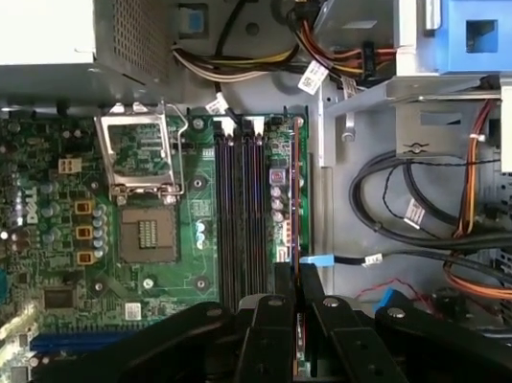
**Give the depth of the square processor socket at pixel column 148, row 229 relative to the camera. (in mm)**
Approximately 275 millimeters.

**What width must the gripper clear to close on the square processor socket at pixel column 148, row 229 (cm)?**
Approximately 4.0 centimeters.

